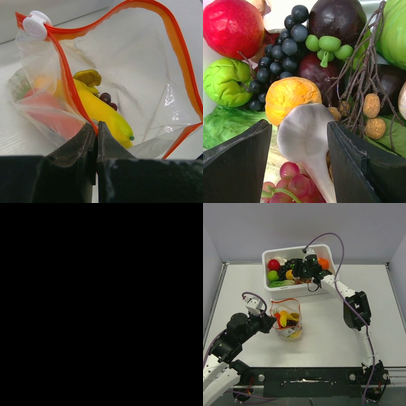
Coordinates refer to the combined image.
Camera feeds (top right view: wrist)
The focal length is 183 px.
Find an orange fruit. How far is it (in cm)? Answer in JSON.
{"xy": [292, 95], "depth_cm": 17.1}
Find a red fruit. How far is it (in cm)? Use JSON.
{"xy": [232, 27], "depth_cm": 20.0}
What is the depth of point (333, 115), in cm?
18.8
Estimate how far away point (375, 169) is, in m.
0.058
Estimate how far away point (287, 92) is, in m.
0.173
